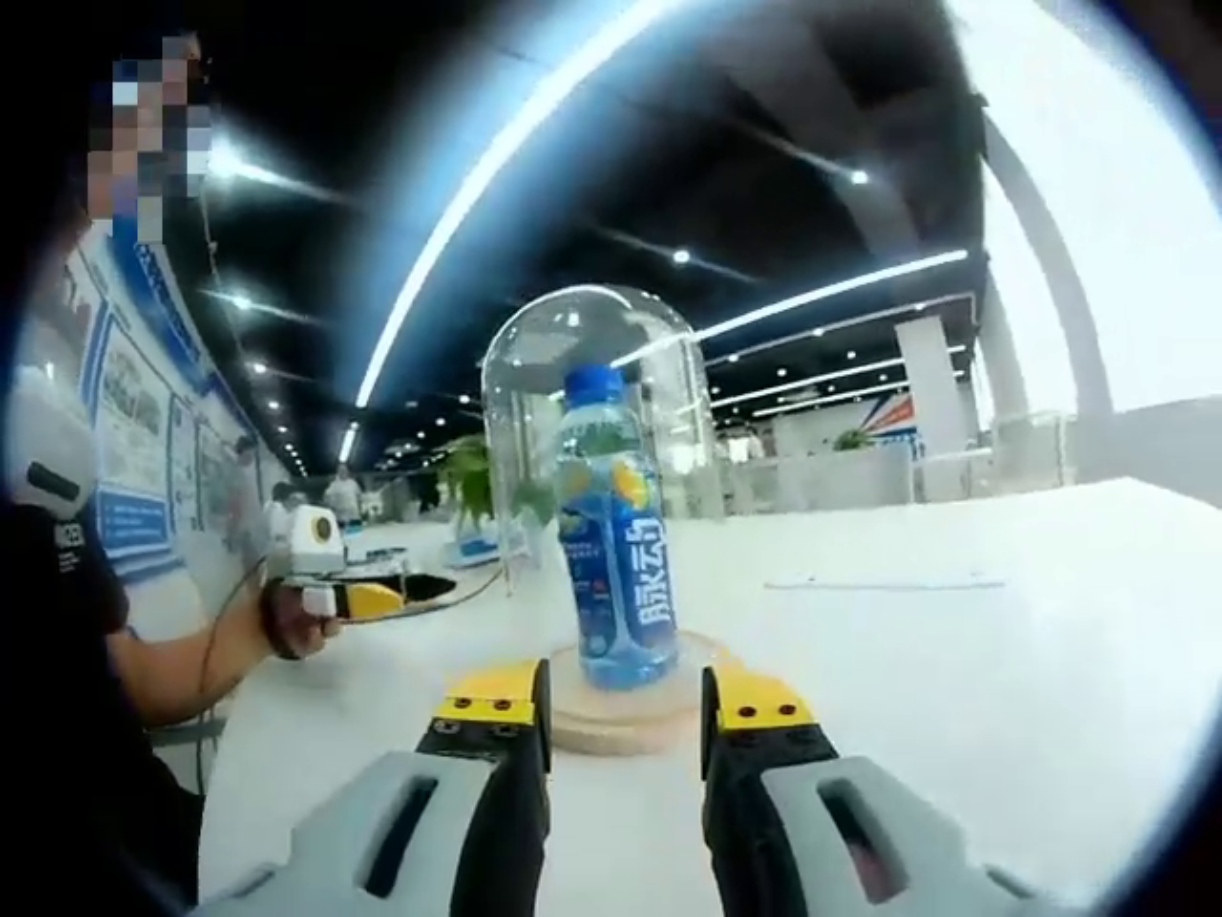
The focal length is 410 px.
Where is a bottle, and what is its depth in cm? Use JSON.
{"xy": [608, 505], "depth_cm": 23.2}
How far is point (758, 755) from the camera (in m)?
0.06
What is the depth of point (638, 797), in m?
0.14
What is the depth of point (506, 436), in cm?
24.2
